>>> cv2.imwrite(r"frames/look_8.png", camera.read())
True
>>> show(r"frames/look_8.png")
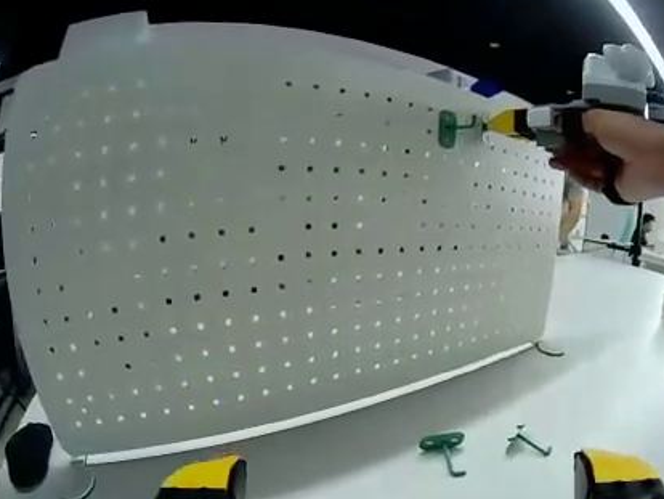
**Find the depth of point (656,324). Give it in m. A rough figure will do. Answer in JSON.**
{"answer_m": 0.52}

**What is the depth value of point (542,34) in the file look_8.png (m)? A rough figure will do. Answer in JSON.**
{"answer_m": 2.35}

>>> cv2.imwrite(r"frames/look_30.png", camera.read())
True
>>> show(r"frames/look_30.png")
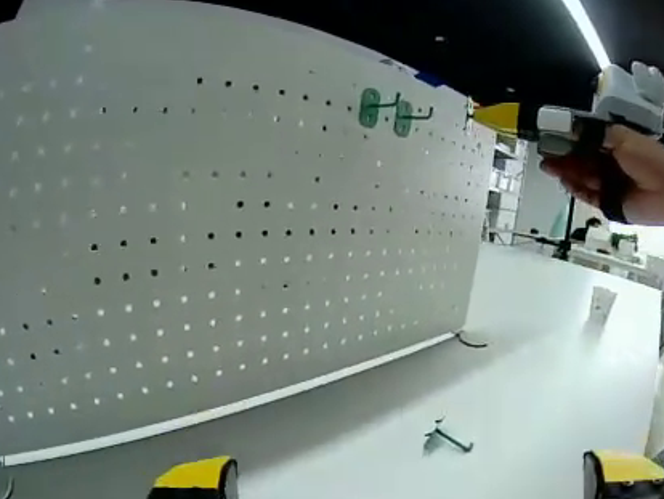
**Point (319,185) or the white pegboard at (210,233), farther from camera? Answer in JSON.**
{"answer": "point (319,185)"}

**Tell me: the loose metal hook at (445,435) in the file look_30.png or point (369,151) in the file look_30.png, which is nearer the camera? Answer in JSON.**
{"answer": "loose metal hook at (445,435) in the file look_30.png"}

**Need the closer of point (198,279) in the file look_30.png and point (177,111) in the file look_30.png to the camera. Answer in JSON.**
{"answer": "point (177,111) in the file look_30.png"}

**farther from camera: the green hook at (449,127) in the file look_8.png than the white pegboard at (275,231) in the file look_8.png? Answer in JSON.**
{"answer": true}

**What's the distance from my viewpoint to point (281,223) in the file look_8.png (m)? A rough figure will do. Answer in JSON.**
{"answer_m": 0.30}

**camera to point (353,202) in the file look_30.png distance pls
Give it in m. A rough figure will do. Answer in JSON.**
{"answer_m": 0.36}

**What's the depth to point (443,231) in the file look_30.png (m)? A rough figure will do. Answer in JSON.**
{"answer_m": 0.46}

